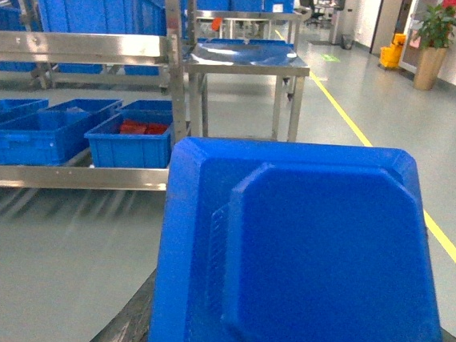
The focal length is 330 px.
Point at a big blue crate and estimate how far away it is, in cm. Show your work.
Pixel: (113, 148)
Edge pixels: (86, 134), (171, 134)
Size in the image = 171 - 86 = 85 px
True size ≈ 35.7 cm
Distance from the camera = focal length × true size / size in the image = 330 × 35.7 / 85 = 138.6 cm
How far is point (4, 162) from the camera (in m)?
1.465
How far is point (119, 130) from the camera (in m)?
1.744
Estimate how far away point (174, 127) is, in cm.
144.8
